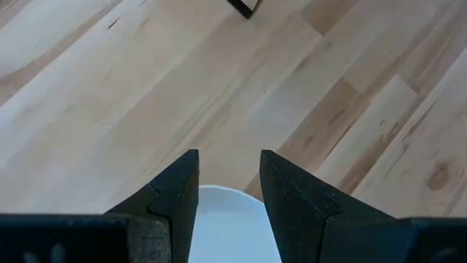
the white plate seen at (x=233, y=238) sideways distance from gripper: right 0.014 m
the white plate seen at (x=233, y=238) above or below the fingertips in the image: below
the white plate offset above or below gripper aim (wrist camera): down 0.145 m
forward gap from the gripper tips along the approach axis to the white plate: 0.106 m
